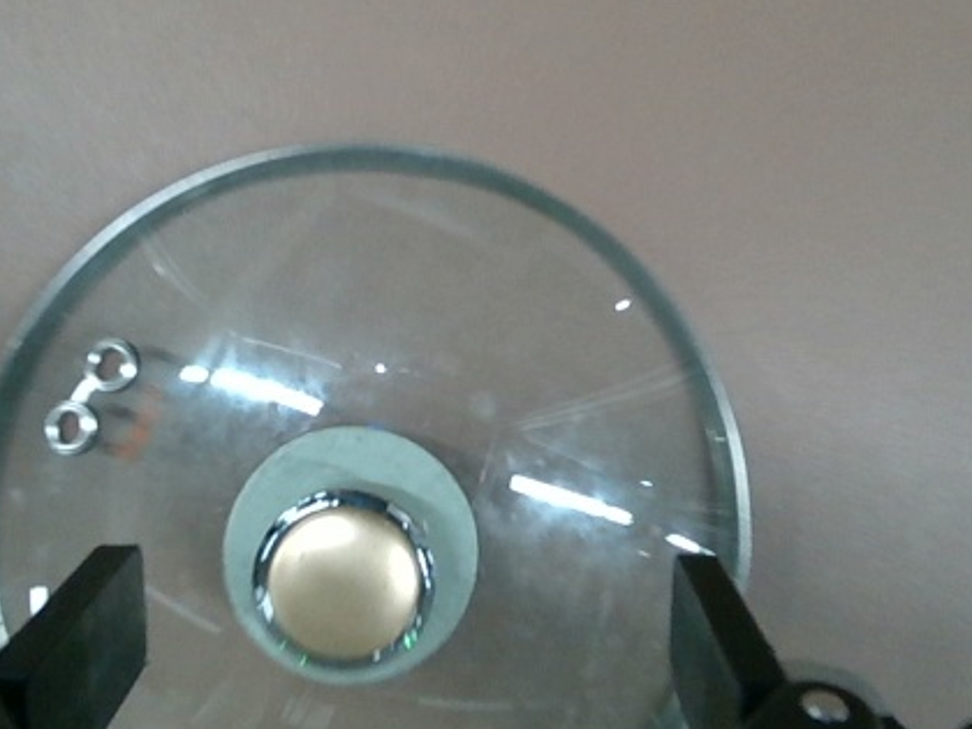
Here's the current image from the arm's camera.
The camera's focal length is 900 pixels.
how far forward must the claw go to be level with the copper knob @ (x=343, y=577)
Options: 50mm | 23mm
50mm
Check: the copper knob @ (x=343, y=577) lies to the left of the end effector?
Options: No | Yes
Yes
